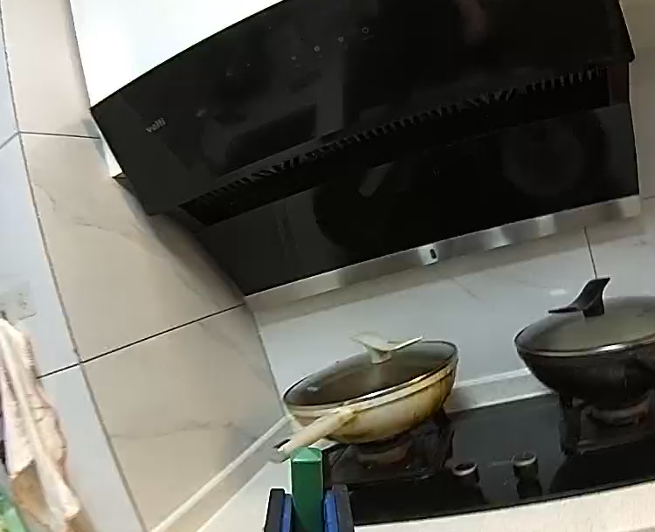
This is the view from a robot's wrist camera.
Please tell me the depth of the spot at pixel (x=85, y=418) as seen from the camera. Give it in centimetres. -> 78.3
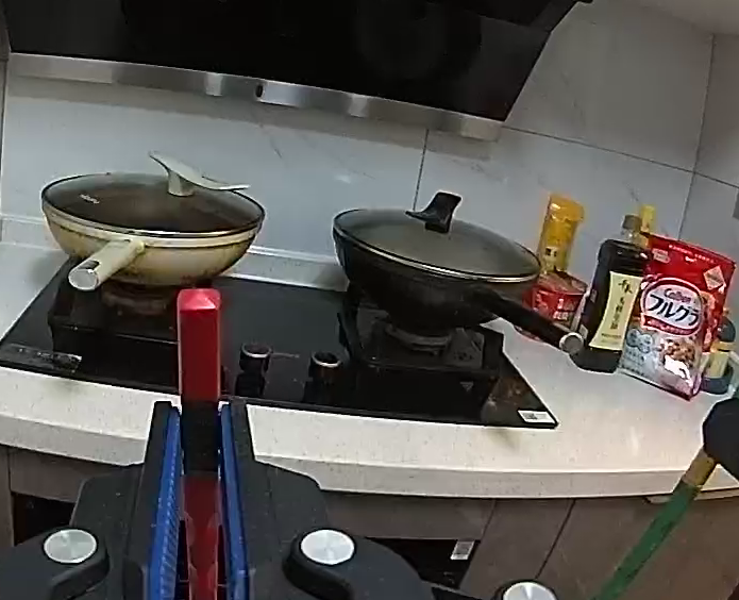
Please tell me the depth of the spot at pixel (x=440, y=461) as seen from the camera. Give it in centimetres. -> 75.8
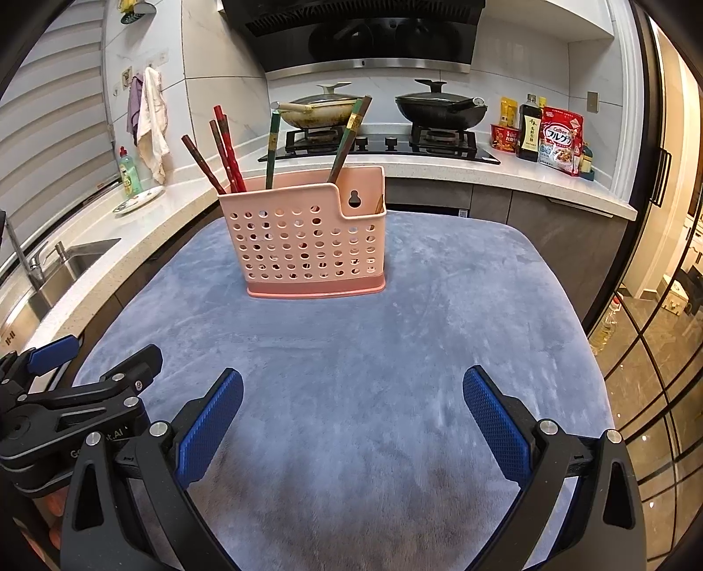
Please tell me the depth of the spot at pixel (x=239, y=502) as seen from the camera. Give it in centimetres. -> 16.0
